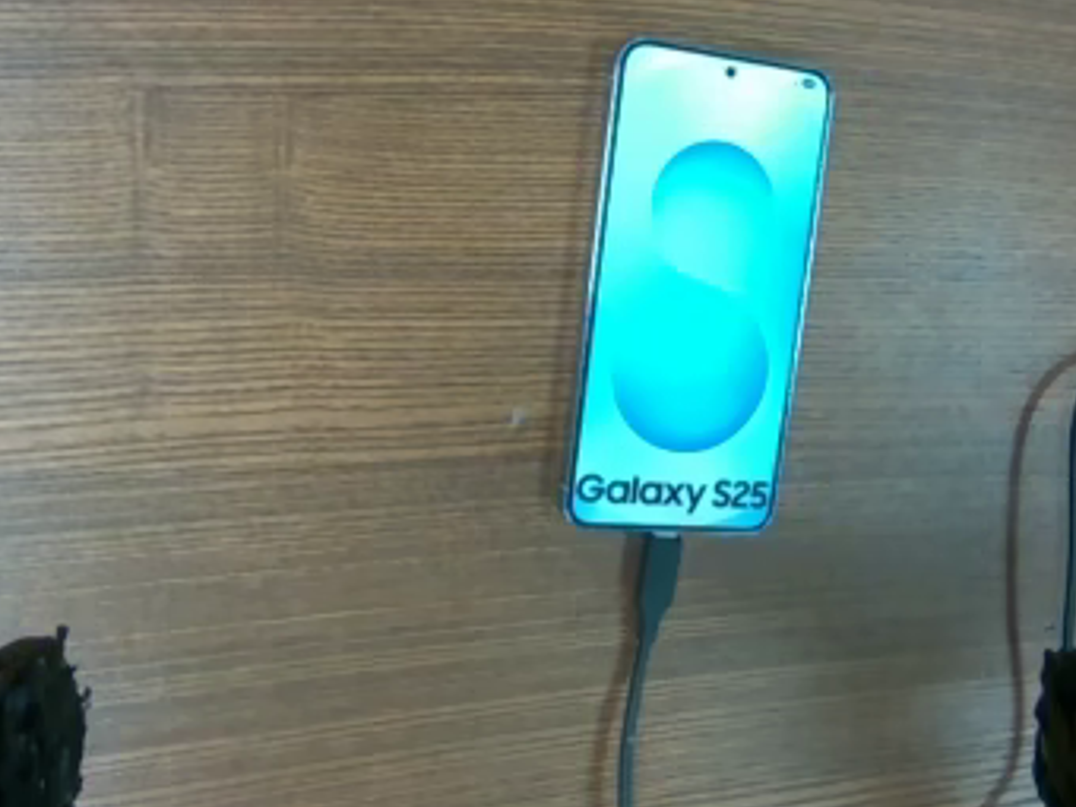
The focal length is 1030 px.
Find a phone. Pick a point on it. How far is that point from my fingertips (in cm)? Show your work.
Where the fingertips would meet: pixel (567, 701), depth ≈ 9.5 cm
Phone: pixel (719, 115), depth ≈ 30.7 cm
Forward = object depth − fingertip depth = 30.7 − 9.5 = 21.2 cm
Right of the fingertips ≈ 4.3 cm
Down from the fingertips ≈ -10.0 cm
Total distance = √(forward² + right² + down²) = √(21.2² + 4.3² + (-10.0)²) = 23.8 cm
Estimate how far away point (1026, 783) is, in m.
0.39
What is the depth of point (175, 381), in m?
0.28
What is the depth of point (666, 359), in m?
0.31
